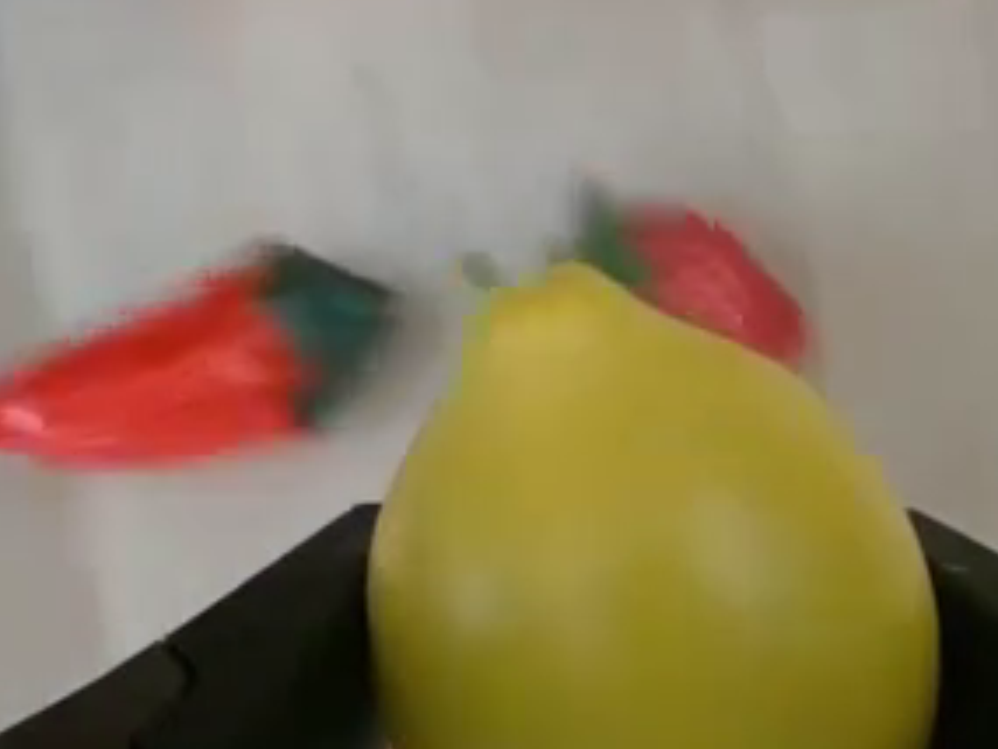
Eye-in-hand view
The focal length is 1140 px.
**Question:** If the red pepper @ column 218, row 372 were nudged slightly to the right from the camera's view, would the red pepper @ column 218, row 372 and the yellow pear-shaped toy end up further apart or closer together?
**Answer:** Closer together.

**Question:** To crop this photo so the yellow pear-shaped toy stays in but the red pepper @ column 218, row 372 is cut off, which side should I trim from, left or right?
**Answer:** Left.

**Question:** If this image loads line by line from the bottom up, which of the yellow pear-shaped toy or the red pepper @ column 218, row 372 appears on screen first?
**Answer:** The yellow pear-shaped toy.

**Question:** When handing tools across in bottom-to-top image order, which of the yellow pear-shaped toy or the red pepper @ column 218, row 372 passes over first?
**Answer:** The yellow pear-shaped toy.

